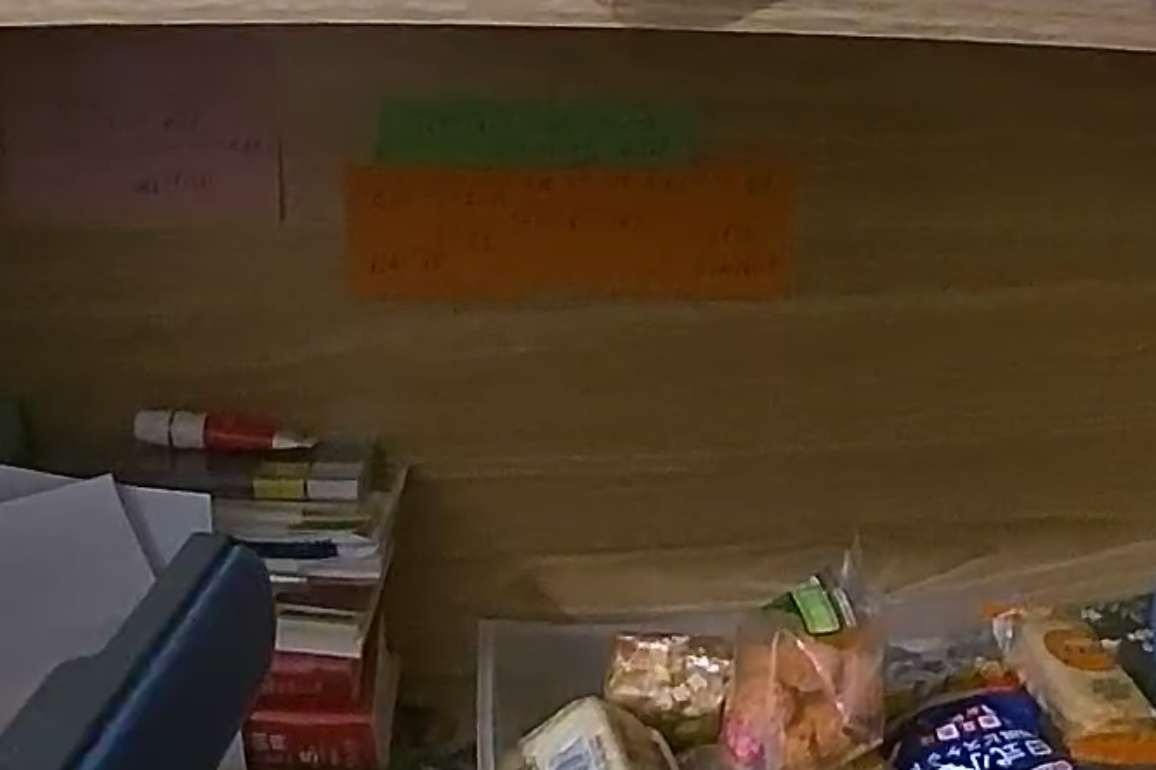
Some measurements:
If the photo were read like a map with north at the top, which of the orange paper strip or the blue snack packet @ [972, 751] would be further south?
the blue snack packet

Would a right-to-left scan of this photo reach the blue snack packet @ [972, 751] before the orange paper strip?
yes

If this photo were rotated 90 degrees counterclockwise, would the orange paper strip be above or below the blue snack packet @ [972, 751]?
below

